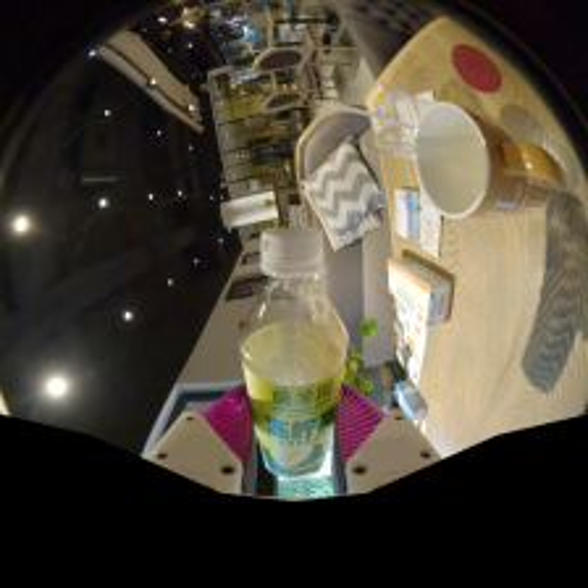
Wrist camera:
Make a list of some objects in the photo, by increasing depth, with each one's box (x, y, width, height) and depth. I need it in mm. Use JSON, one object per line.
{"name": "small cardboard box", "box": [388, 257, 64, 71], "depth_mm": 319}
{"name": "small cardboard box", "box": [420, 192, 24, 65], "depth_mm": 321}
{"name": "small cardboard box", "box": [394, 189, 26, 53], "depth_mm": 360}
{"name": "small cardboard box", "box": [394, 381, 34, 39], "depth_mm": 442}
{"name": "green potted plant", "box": [344, 318, 34, 76], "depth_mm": 557}
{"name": "chevron pillow", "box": [302, 136, 84, 113], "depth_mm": 1046}
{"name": "gray armchair", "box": [294, 110, 100, 258], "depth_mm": 1476}
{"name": "white lampshade", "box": [220, 192, 58, 39], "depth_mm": 4919}

